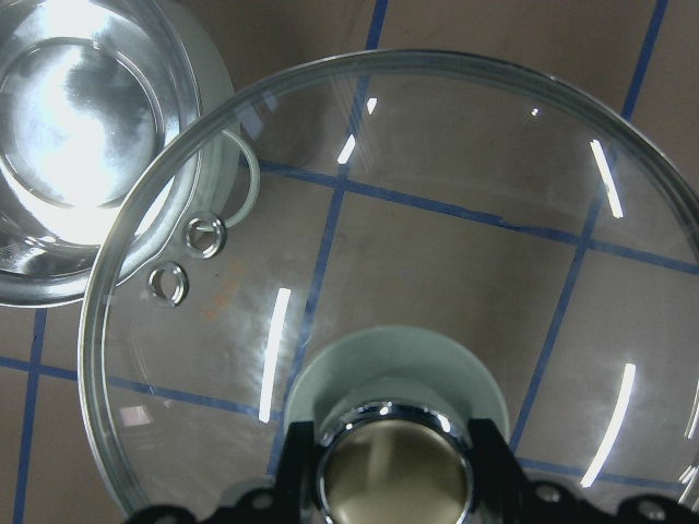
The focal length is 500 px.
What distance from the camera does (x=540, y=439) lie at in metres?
0.508

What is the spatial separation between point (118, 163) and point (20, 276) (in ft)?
0.371

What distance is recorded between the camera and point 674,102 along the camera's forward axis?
453mm

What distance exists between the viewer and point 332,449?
0.432 feet

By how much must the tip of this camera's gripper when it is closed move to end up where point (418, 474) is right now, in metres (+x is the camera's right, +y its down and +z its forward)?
(0.005, -0.004, -0.030)

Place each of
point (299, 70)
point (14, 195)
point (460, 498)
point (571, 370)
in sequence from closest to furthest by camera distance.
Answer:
point (460, 498), point (299, 70), point (14, 195), point (571, 370)

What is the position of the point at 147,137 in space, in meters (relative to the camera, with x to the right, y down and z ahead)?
(-0.166, -0.097, 0.401)

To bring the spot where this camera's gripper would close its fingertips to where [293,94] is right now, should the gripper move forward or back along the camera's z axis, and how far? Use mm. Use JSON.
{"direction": "forward", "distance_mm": 19}

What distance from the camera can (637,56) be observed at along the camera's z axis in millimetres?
443

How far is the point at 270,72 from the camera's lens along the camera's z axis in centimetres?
43.4

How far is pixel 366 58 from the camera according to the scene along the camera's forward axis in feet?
0.560

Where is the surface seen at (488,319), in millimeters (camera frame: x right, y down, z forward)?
(120, 55, 455)

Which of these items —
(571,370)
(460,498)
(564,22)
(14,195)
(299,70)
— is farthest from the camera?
(571,370)

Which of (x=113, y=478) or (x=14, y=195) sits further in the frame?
(x=14, y=195)

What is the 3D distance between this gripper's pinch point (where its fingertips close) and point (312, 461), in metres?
0.031

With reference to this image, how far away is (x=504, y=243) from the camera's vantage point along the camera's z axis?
17.31 inches

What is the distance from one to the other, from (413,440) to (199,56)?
0.305 meters

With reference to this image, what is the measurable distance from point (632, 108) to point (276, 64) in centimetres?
31.9

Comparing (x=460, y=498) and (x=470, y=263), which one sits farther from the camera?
(x=470, y=263)

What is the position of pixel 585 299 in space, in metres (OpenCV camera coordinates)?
(0.205, 0.037, 0.450)

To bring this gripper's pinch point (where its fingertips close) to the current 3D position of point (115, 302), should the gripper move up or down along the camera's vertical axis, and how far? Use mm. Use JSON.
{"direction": "up", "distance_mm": 43}

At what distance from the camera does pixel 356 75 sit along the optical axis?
0.175 meters

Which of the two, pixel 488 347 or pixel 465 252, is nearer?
pixel 465 252

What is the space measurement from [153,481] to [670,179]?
0.713 feet

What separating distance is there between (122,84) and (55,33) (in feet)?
0.196

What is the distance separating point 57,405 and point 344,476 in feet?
1.540

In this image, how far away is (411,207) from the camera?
1.387 ft
